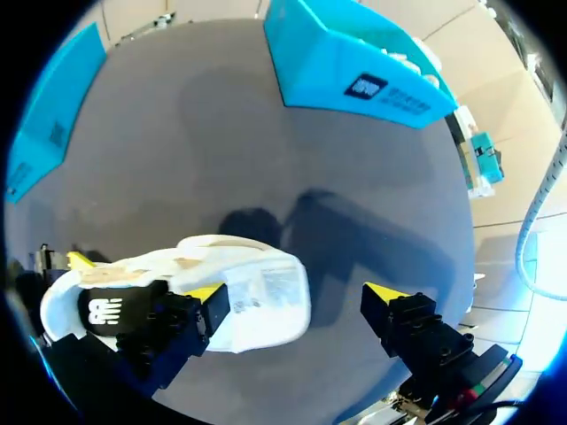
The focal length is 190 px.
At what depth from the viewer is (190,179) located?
0.624ft

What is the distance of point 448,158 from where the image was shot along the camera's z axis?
42.0cm

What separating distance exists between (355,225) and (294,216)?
0.306 feet

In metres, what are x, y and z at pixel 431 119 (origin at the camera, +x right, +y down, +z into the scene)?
(0.315, -0.229, 0.301)

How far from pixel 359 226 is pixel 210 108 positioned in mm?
270

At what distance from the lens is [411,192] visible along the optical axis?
315 mm

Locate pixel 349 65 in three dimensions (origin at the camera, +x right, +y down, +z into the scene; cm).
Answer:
(6.5, -18.5, 16.4)

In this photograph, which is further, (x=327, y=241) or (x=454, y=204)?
(x=454, y=204)

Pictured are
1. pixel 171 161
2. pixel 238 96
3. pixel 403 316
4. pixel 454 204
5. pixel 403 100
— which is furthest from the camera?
pixel 454 204

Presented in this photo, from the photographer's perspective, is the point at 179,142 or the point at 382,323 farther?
the point at 179,142

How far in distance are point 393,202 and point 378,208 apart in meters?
0.042

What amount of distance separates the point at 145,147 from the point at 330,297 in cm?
31.8

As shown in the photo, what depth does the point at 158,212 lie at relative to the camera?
173mm

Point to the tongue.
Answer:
[267,288]

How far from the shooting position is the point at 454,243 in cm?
37.9

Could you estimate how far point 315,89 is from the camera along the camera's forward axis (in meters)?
0.210

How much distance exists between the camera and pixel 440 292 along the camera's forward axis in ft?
1.109

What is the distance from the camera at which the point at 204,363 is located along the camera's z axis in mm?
166
